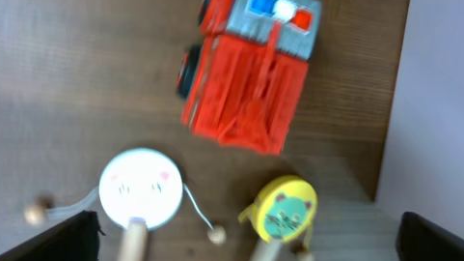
If the camera may only move in a straight line, which of the red toy truck or the yellow cat-face rattle drum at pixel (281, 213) is the longer trip to bump? the yellow cat-face rattle drum
Switching sharp focus from the yellow cat-face rattle drum to the red toy truck, should the focus distance move nearer or farther? nearer
If the gripper ignored the item closer to the image's bottom edge, which of the yellow cat-face rattle drum or the red toy truck would it pick? the red toy truck
